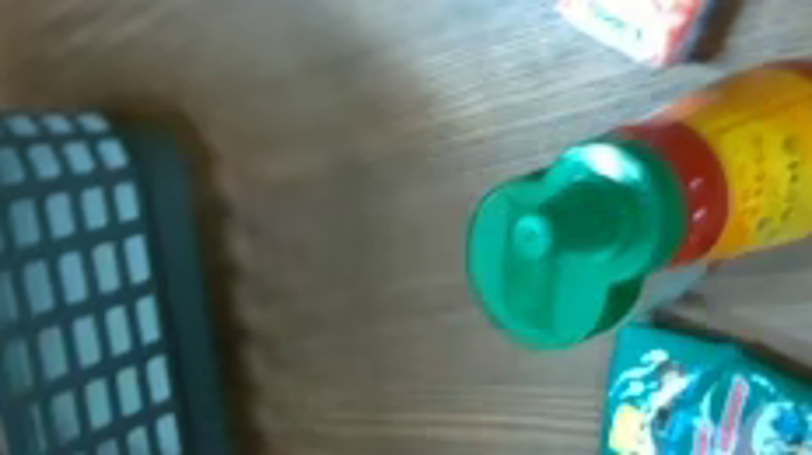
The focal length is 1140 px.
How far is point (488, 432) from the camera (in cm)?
56.8
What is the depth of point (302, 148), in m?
0.610
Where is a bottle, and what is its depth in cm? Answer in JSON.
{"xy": [719, 180], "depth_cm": 31.8}
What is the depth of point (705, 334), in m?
0.471
